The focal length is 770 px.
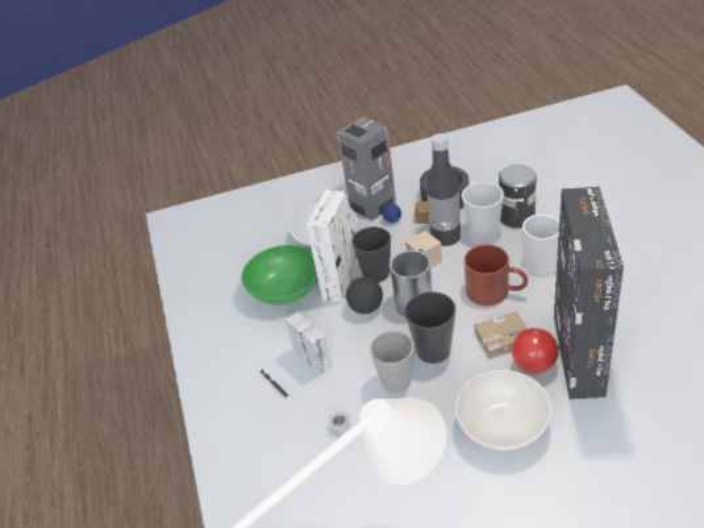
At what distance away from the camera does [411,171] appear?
170.9 cm

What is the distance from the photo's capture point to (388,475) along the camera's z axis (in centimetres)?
96.5

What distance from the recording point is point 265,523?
112.2cm

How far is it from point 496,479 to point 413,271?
1.379 feet

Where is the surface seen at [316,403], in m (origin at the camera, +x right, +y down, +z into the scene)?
(-0.056, 0.224, 1.267)

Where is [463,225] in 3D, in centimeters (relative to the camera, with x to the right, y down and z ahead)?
(22.5, -7.7, 154.8)

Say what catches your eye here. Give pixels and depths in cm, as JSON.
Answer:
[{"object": "bowl", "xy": [280, 274], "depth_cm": 150.2}, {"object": "box", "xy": [333, 245], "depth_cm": 134.6}]

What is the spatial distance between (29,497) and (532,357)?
135.4 cm

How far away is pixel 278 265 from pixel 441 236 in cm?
31.7

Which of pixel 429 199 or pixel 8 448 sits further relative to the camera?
pixel 8 448

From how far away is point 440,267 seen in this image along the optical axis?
1465mm

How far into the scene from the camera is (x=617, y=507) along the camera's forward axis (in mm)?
1054

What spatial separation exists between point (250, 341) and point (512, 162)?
27.86 inches

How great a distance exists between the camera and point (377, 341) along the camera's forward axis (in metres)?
1.244

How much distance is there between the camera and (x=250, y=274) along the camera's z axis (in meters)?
1.475

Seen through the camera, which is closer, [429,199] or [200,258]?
[429,199]

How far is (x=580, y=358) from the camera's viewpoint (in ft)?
3.717

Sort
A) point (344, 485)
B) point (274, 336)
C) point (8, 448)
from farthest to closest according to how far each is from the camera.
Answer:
1. point (8, 448)
2. point (274, 336)
3. point (344, 485)
